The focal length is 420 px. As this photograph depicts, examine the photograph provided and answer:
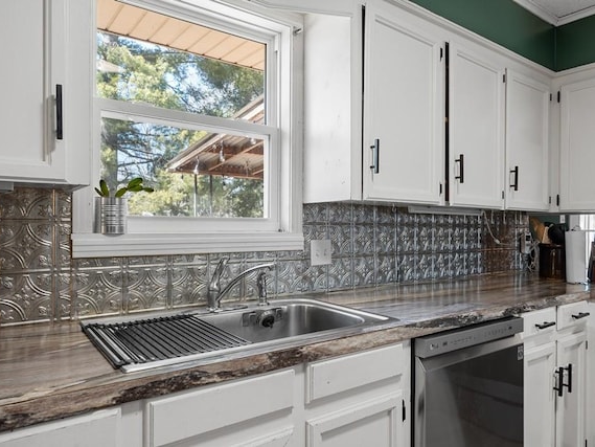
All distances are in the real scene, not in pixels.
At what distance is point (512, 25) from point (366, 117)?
1649mm

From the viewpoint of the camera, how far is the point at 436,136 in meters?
2.03

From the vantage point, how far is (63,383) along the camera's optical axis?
87cm

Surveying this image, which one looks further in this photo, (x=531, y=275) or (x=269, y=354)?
(x=531, y=275)

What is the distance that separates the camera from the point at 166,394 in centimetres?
95

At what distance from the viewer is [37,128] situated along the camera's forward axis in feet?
3.54

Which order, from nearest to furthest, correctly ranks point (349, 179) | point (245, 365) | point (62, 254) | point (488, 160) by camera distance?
point (245, 365)
point (62, 254)
point (349, 179)
point (488, 160)

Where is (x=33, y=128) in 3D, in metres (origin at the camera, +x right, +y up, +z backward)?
(-0.67, 0.24, -1.07)

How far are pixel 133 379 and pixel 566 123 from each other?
2938 mm

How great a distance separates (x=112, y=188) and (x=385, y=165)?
1.13m

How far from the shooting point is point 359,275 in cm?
216

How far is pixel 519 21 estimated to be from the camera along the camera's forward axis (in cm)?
271

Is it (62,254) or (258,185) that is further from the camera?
(258,185)

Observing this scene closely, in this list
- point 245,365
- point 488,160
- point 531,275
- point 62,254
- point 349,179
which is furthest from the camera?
point 531,275

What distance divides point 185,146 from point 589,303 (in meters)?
2.17

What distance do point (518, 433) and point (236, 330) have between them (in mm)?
1266

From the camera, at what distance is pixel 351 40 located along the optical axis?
1.75m

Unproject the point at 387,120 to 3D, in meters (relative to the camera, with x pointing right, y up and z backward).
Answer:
(0.40, 0.46, -1.85)

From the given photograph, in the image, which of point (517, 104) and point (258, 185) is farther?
point (517, 104)

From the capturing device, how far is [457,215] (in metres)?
2.60

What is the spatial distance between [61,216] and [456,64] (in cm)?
192

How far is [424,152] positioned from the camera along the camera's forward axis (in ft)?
6.51

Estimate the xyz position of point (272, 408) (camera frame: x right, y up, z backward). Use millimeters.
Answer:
(-66, -490, -1105)
